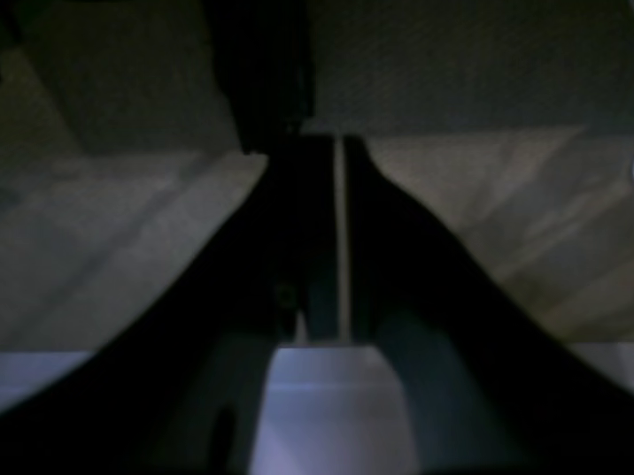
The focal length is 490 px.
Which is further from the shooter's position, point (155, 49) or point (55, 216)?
point (55, 216)

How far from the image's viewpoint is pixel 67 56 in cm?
61.6

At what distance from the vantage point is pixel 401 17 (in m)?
0.569

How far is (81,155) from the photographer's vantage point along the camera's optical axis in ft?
2.420

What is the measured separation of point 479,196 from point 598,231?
0.246 meters

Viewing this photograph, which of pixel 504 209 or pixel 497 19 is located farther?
pixel 504 209

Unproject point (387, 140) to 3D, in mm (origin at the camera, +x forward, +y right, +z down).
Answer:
(705, 105, -144)

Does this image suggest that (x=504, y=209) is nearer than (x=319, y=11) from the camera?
No

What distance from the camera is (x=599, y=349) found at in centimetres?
114.1

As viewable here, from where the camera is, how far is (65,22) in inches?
23.02

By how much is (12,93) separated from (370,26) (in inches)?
19.20

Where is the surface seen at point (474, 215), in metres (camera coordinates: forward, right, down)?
(0.822, 0.270, -0.038)

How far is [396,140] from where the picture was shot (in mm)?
705

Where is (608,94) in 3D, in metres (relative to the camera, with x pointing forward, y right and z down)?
(0.641, 0.403, -0.198)

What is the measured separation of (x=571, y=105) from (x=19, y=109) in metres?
0.770

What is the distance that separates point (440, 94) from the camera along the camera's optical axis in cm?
64.7

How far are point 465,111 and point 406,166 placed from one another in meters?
0.122

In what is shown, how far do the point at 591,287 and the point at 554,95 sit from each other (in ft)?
1.648

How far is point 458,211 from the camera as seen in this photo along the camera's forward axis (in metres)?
0.815

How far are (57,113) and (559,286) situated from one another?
93.8cm

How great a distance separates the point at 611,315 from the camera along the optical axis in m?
1.045
